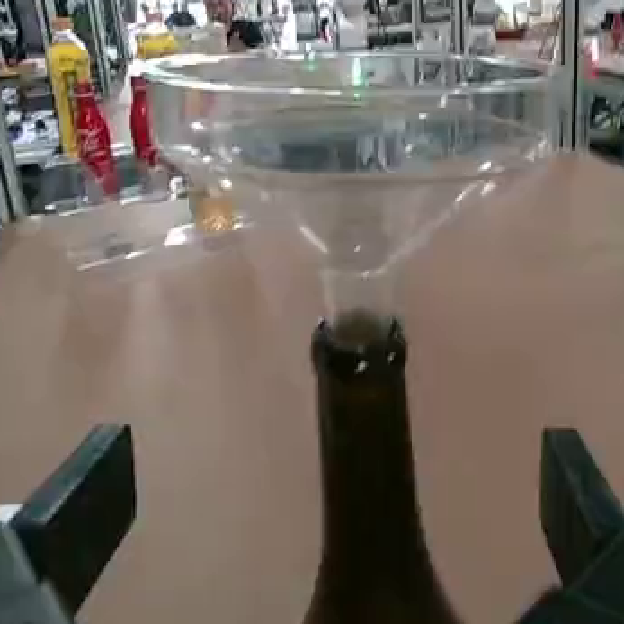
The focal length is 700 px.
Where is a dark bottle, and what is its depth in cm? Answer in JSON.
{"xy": [378, 587], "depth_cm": 23.2}
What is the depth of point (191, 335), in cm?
83.8
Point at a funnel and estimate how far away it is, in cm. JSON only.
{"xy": [362, 146], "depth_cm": 16.8}
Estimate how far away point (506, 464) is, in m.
0.58
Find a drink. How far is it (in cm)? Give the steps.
Pixel: (94, 139)
Edges: (82, 83), (103, 193)
Size in pixels = √((103 − 82)² + (193 − 83)²) = 112 px
Actual size ≈ 19.4 cm
Distance from the camera = focal length × actual size / size in pixels = 700 × 19.4 / 112 = 121.2 cm
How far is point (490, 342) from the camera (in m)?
0.78
